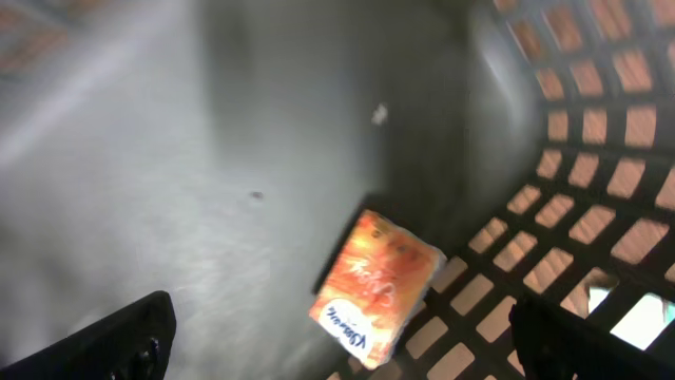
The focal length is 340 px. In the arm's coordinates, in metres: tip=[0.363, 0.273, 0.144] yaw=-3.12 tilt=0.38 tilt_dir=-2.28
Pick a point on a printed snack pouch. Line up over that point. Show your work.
Printed snack pouch: at (385, 267)
Going straight down, the gripper lands at: (288, 211)
Offset right in the picture ~ 0.048 m
Offset up in the picture ~ -0.025 m
Picture right, in the arm's axes = (cos(yaw), sin(yaw)) = (cos(-3.12), sin(-3.12)) = (-1.000, -0.022)
Picture up, in the arm's axes = (-sin(yaw), cos(yaw)) = (0.022, -1.000)
Move = offset right * picture right + offset up * picture up = 0.048 * (-1.000, -0.022) + (-0.025) * (0.022, -1.000) = (-0.049, 0.024) m
Goal = tip + move = (0.363, 0.273) + (-0.049, 0.024) = (0.314, 0.297) m
Length of the move = sqrt((-0.049)**2 + 0.024**2) = 0.055 m
Lined up already (within 0.02 m)? 0.055 >= 0.02, so no
